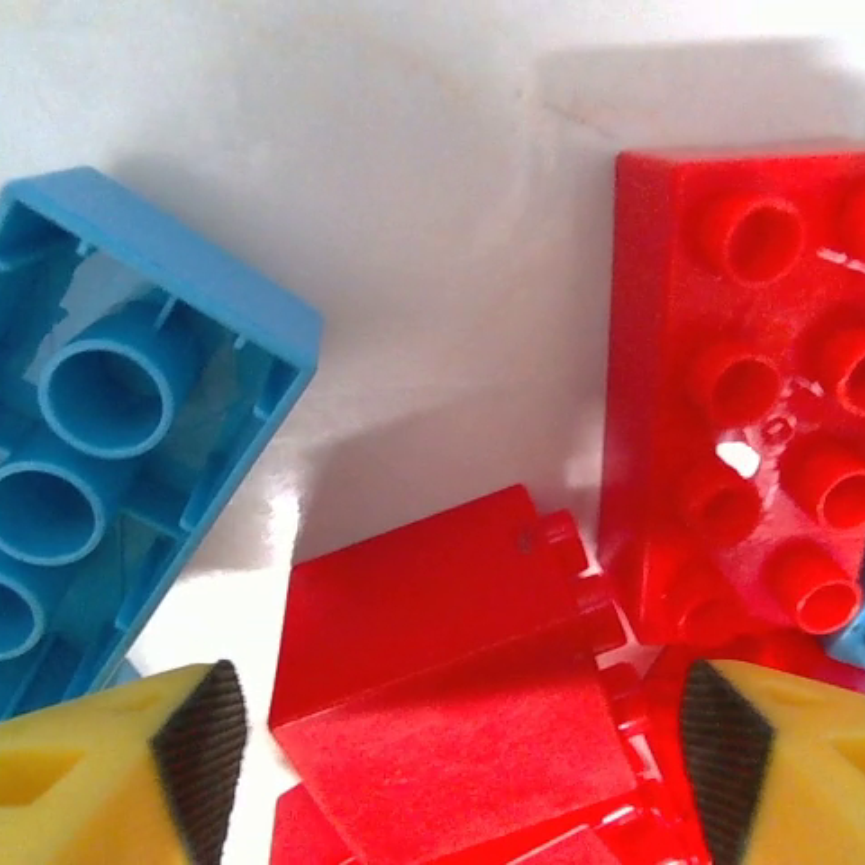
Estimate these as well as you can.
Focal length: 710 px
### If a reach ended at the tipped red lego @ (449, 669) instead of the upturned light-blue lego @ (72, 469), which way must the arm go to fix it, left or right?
left

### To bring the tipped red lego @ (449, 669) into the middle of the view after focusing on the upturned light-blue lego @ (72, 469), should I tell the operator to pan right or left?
right

